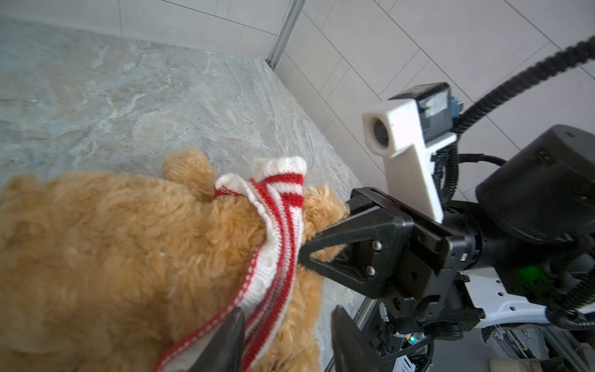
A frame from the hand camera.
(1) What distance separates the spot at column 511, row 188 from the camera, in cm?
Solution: 14.8
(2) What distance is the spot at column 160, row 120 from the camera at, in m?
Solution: 0.387
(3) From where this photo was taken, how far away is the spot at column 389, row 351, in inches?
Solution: 14.6
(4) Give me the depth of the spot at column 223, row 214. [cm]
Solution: 12.9
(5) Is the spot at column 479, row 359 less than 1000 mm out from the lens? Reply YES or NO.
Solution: YES
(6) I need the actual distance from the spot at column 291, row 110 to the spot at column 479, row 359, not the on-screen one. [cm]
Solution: 78.3
